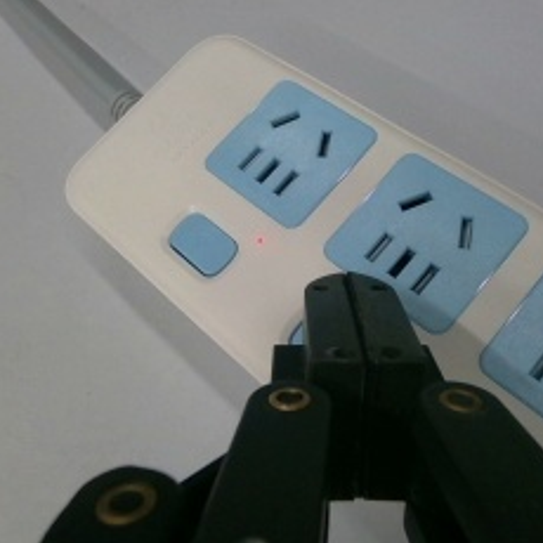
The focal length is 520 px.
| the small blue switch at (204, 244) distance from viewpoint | 12.7 centimetres |
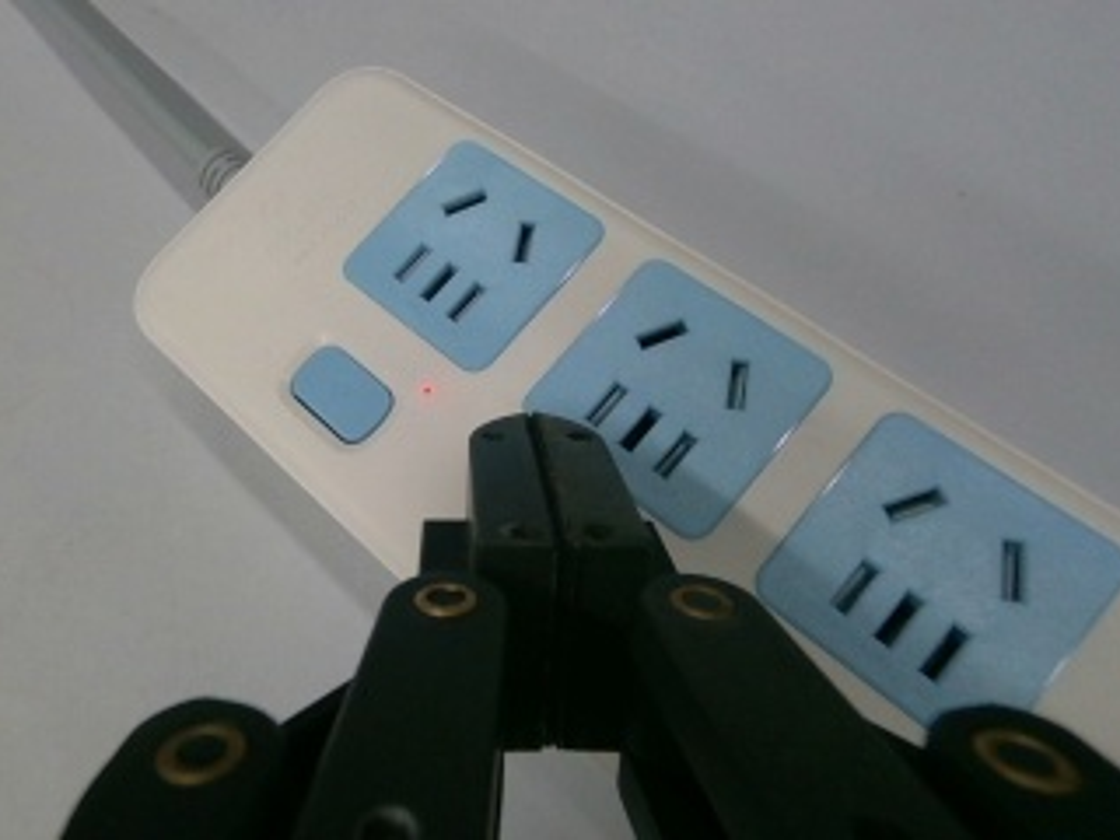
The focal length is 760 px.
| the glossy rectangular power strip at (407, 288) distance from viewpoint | 12.9 centimetres |
